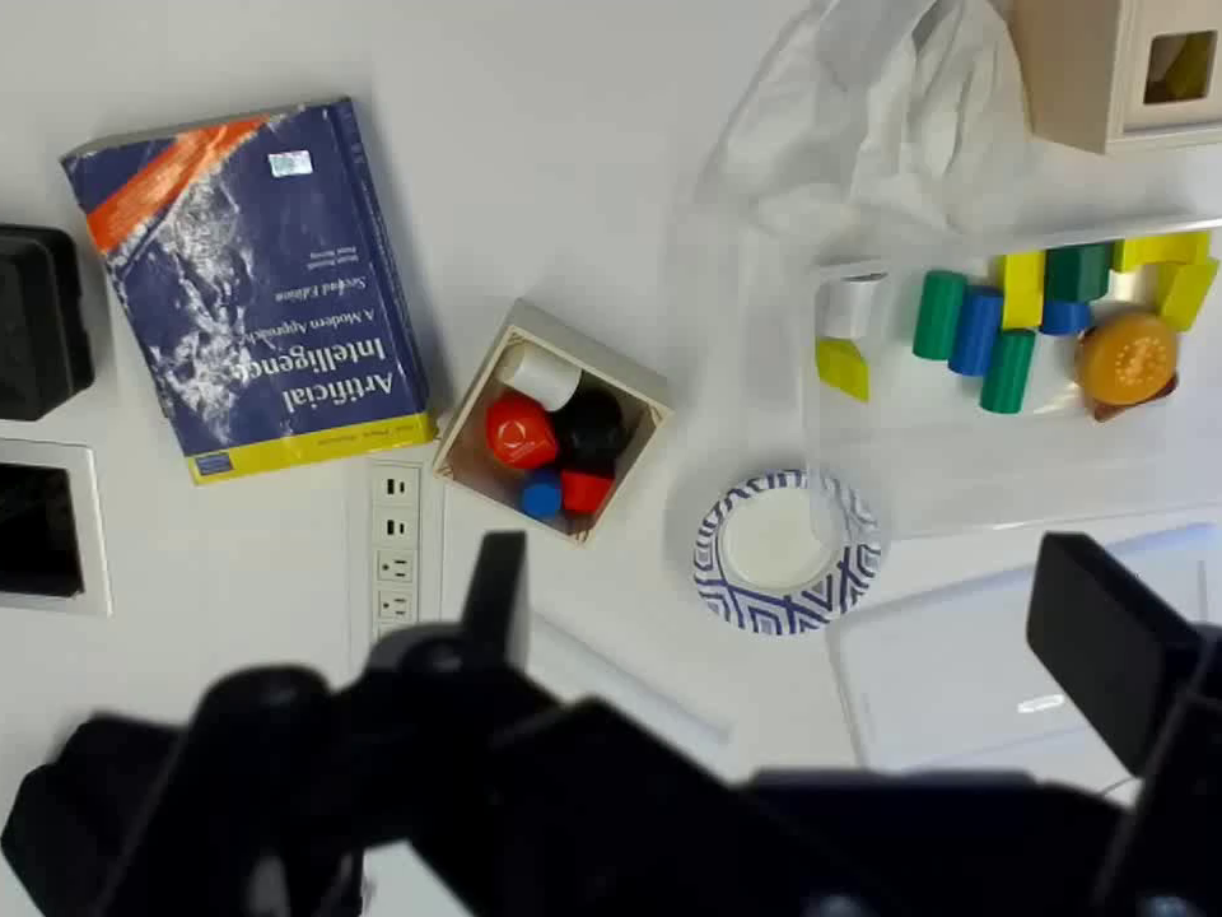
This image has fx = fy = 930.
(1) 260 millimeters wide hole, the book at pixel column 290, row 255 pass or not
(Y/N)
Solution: Y
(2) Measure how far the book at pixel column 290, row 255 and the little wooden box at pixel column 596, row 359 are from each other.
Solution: 224 millimeters
